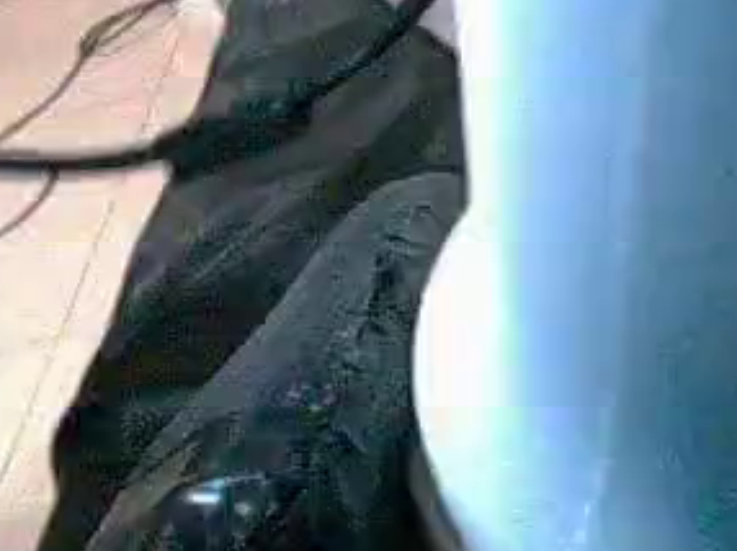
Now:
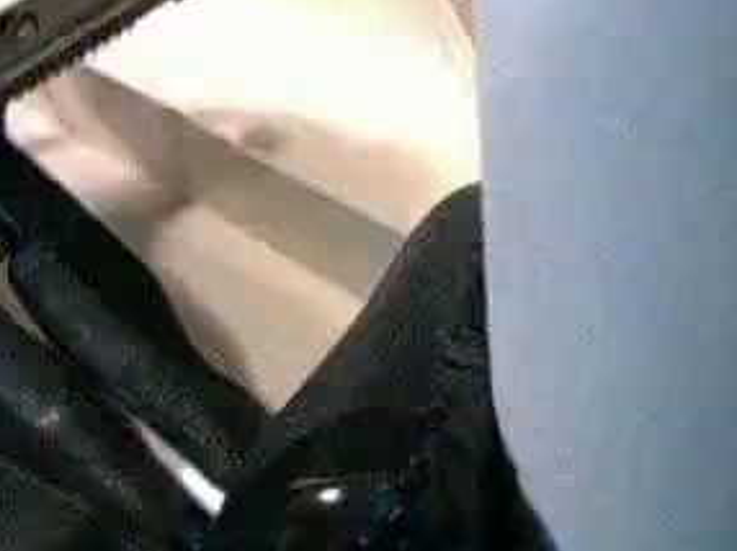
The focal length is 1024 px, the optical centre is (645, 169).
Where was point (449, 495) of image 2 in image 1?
on the gripper
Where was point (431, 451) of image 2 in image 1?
on the gripper
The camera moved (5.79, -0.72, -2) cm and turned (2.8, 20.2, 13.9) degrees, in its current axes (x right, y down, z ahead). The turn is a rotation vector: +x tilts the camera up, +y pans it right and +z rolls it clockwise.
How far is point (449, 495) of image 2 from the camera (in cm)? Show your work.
In image 1: it moves with the camera, so can't triangulate
Estimated depth ≈ 6.8 cm
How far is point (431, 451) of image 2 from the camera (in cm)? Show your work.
In image 1: it moves with the camera, so can't triangulate
Estimated depth ≈ 6.8 cm
